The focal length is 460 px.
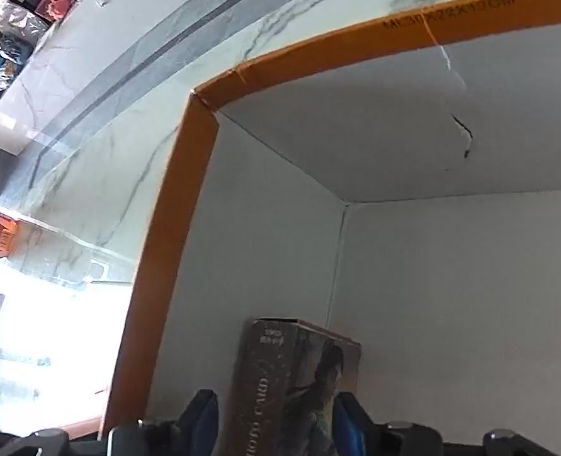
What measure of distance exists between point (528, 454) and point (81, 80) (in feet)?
7.64

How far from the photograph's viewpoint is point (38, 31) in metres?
1.91

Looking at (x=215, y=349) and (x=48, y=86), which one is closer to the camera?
(x=215, y=349)

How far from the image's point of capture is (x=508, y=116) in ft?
0.56

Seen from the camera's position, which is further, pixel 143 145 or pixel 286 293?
pixel 143 145

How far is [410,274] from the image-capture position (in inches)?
8.88

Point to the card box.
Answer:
[284,421]

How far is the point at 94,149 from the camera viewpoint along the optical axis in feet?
1.83

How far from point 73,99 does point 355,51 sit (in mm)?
2318

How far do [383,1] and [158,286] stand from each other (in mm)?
278

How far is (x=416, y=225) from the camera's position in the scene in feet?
0.77

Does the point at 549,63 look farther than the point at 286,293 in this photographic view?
No

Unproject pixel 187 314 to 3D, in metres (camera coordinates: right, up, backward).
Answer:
(-0.034, -0.032, -0.170)

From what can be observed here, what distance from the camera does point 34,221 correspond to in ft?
2.03

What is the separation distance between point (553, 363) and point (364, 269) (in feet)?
0.36

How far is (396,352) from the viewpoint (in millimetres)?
214

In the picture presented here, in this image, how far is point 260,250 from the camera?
0.675ft

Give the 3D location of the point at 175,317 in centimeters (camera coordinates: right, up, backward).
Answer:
(-3.8, -3.2, -16.6)
